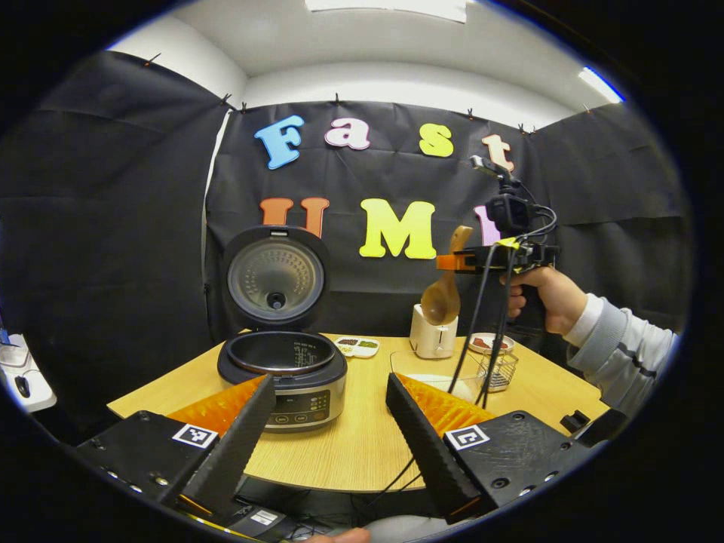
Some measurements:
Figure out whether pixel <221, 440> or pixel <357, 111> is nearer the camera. Pixel <221, 440>
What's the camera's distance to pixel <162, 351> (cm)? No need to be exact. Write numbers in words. Seventy-one centimetres
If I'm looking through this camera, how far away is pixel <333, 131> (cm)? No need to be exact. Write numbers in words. Ninety-nine centimetres
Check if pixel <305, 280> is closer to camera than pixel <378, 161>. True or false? True
